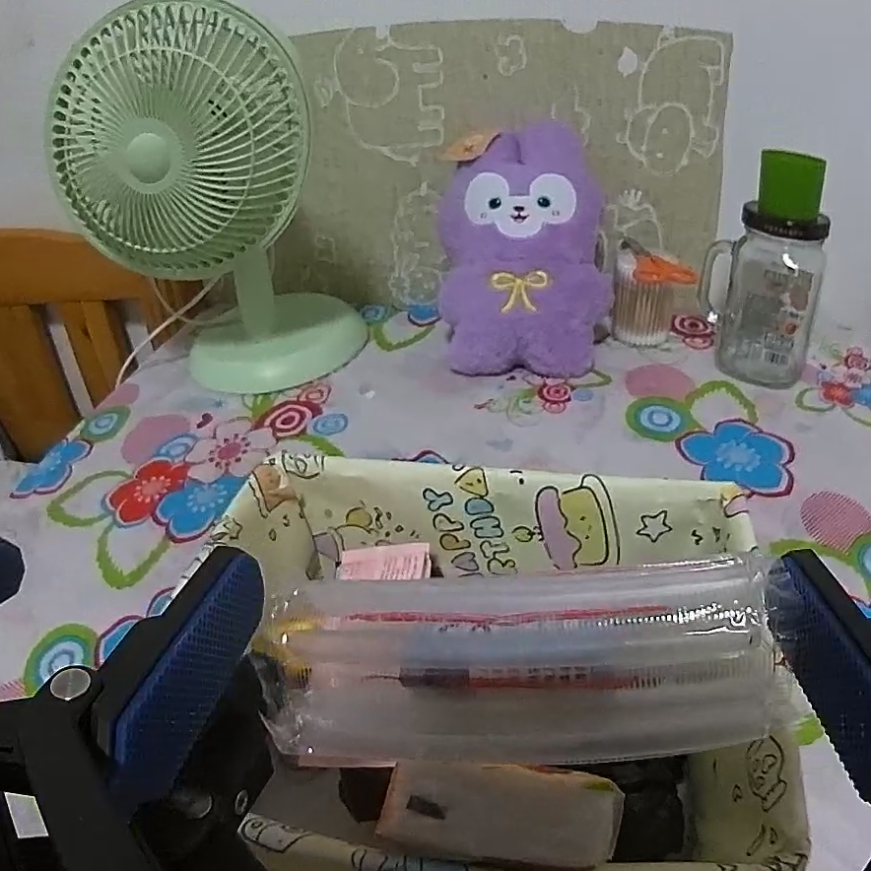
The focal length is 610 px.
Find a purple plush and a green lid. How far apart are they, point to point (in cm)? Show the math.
Purple plush: at (523, 262), depth ≈ 46.4 cm
Green lid: at (792, 187), depth ≈ 40.0 cm
Offset across the image ≈ 20.5 cm
Depth offset = 46.4 - 40.0 = 6.4 cm
Straight-line distance = √(offset across the image² + depth offset²) = √(20.5² + 6.4²) = 21.5 cm
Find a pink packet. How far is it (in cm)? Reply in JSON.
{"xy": [385, 561], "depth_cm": 22.5}
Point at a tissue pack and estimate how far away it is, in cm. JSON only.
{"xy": [508, 800], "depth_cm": 11.4}
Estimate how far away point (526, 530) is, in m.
0.24
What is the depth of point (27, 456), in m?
0.78
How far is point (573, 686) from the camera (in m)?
0.10
